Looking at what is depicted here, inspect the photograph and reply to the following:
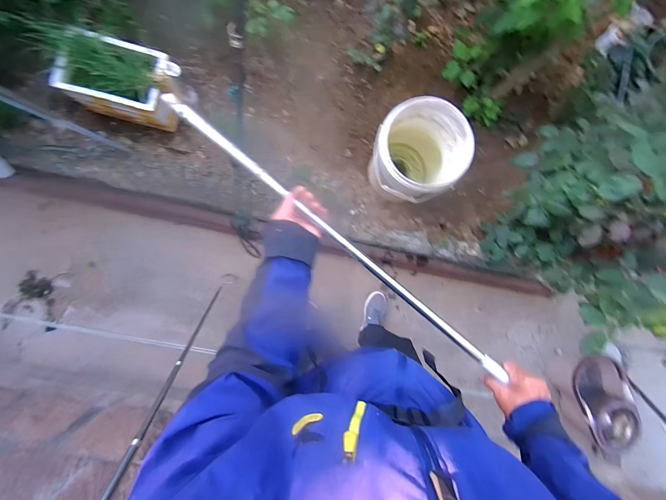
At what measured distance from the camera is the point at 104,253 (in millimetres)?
1286

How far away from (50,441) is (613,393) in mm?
2398

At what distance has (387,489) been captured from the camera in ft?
0.61

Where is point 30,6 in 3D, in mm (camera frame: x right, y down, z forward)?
(-902, -724, 869)

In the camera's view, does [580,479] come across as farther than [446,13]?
No

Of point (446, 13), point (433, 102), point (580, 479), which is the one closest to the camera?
point (580, 479)

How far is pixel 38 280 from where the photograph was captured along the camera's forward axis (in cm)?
121.1

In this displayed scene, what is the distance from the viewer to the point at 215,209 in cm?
120.9

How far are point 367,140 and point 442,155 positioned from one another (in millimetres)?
352

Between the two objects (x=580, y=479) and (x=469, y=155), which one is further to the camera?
(x=469, y=155)

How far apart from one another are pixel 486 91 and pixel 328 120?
0.73 meters

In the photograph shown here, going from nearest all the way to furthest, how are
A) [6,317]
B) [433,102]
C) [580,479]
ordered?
1. [580,479]
2. [433,102]
3. [6,317]

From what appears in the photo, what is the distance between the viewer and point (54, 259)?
1.24m

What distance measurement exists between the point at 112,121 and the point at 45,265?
25.93 inches

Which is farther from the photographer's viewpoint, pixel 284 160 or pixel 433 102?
pixel 284 160

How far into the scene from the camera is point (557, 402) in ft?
5.23

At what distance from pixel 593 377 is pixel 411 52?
1.90 m

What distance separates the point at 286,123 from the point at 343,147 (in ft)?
0.88

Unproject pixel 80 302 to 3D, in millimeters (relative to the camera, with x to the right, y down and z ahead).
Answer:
(-1092, 226, 1262)

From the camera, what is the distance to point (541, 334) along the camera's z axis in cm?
155.0

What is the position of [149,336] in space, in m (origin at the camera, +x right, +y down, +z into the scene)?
(-0.819, 0.384, 1.299)

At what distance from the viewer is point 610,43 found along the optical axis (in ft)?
4.72

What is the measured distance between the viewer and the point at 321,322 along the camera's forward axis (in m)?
1.54
